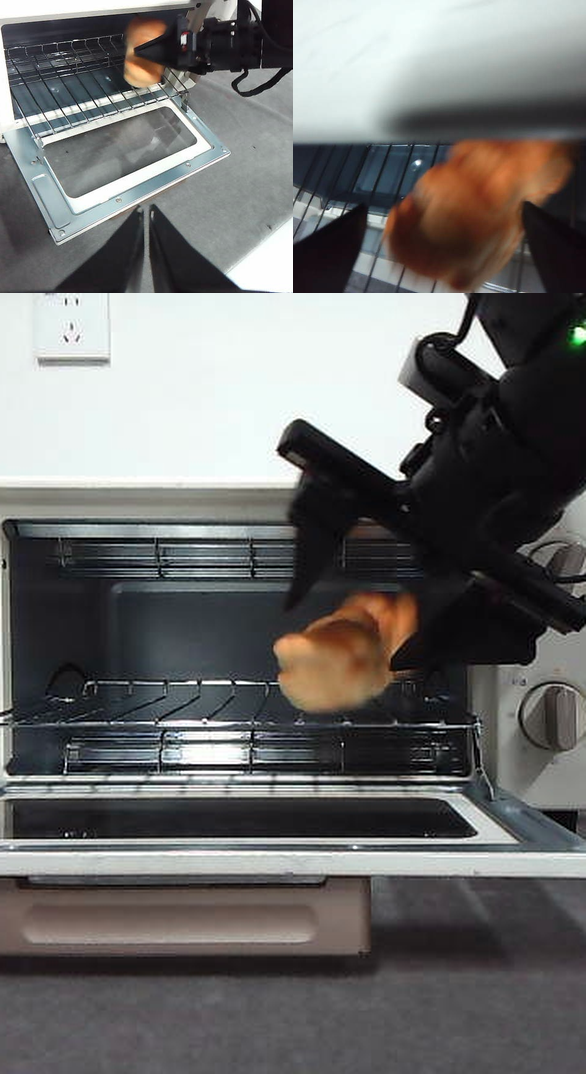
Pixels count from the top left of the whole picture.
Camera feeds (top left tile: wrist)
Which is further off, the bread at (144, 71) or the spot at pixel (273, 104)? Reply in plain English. Between the bread at (144, 71) and the spot at pixel (273, 104), the greater distance from the camera belongs to the spot at pixel (273, 104).
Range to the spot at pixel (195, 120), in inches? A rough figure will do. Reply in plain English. The spot at pixel (195, 120) has a depth from the camera of 19 in.
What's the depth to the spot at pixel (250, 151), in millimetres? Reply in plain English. The spot at pixel (250, 151) has a depth from the camera of 520 mm.
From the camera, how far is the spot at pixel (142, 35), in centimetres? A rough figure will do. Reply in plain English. The spot at pixel (142, 35) is at a depth of 38 cm.
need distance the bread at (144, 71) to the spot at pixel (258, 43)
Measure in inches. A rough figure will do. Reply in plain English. Measured point to point, the bread at (144, 71) and the spot at pixel (258, 43) are 7 in apart.
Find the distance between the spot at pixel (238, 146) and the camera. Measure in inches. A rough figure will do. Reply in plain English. Seen from the camera, the spot at pixel (238, 146) lies at a depth of 20 in.
